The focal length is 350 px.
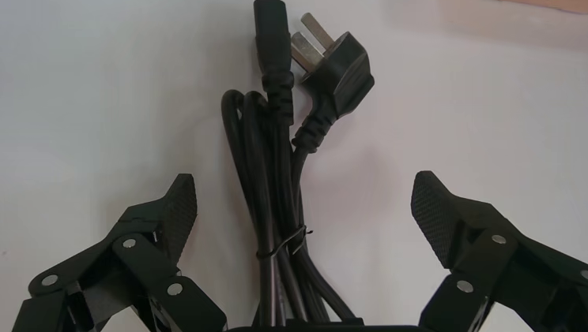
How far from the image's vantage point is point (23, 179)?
5.13 inches

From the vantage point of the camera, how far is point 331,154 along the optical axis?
0.596 ft

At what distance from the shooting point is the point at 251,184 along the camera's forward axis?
149 millimetres

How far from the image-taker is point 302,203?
0.17 metres

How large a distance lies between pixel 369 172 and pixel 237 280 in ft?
0.29

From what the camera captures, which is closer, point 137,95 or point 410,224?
point 137,95

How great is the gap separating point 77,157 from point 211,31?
0.08 meters

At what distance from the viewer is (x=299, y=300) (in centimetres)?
15.1

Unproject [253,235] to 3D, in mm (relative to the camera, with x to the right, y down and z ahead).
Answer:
(-20, 33, 165)

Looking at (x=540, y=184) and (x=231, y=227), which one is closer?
(x=231, y=227)

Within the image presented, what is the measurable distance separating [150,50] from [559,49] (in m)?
0.29

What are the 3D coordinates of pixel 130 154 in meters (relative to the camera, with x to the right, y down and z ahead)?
(-0.070, -0.005, 0.146)

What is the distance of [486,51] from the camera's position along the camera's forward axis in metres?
0.23

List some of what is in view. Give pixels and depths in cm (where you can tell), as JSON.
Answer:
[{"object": "flat-pinned wall plug", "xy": [335, 57], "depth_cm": 16.1}, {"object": "thick black power cable", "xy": [272, 153]}]

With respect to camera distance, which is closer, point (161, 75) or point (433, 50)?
point (161, 75)

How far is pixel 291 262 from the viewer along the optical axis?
6.14 inches

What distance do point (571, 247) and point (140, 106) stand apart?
297 millimetres

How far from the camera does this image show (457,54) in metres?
0.22
